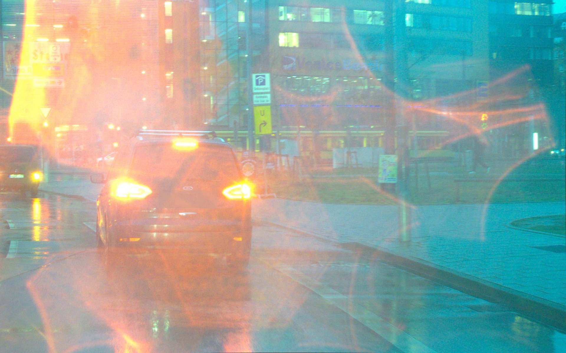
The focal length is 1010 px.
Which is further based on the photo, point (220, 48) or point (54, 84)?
point (54, 84)

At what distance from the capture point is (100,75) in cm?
5295

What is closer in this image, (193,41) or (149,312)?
(149,312)

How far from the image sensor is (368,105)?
101ft

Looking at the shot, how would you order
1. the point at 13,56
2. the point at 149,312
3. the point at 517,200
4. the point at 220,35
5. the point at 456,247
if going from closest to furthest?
the point at 149,312, the point at 456,247, the point at 517,200, the point at 220,35, the point at 13,56

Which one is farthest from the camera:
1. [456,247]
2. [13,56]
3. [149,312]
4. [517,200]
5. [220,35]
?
[13,56]

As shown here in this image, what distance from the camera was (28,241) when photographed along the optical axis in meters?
52.3

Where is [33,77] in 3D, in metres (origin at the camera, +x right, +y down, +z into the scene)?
(-12.77, -4.89, 52.12)

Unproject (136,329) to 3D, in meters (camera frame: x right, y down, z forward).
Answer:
(-1.68, 1.81, 11.70)

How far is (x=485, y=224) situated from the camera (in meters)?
18.3

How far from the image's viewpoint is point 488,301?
35.9 ft

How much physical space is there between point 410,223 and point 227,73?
15816 mm

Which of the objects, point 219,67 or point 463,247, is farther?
point 219,67

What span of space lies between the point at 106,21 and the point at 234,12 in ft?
77.7

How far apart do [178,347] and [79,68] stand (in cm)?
4256

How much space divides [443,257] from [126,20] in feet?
135

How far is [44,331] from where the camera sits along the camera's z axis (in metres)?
52.3

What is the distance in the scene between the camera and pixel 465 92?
216 ft

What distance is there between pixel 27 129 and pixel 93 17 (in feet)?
22.0

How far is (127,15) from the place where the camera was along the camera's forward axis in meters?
52.7

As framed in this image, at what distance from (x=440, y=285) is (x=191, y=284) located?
9.98ft

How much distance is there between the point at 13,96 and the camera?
52.0m

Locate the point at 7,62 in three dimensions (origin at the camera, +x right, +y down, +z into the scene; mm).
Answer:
(-14045, -5626, 51869)
